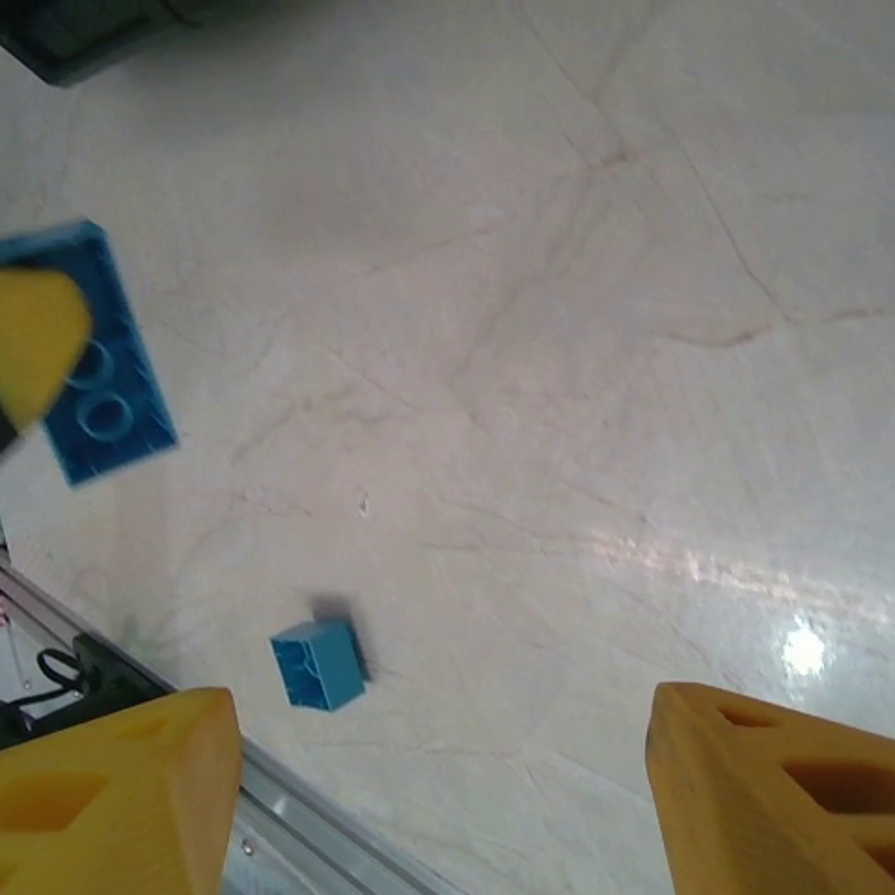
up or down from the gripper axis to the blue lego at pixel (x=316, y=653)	Down.
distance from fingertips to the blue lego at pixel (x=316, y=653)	0.213 meters.
